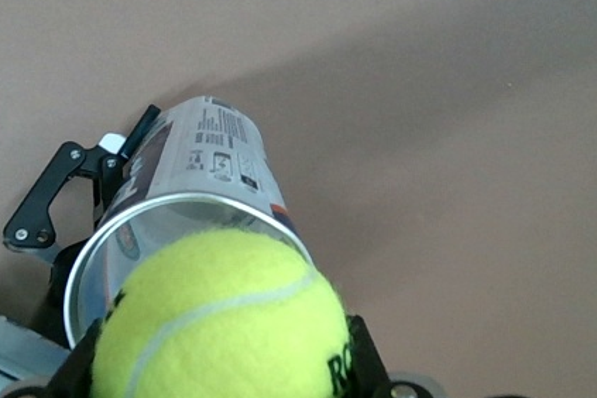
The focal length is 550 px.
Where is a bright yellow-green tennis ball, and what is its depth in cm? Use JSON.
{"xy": [222, 376], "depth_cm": 11.1}
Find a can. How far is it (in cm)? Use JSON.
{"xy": [199, 175], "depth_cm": 17.6}
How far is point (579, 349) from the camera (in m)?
0.419
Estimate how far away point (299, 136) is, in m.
0.365
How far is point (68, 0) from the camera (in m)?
0.335
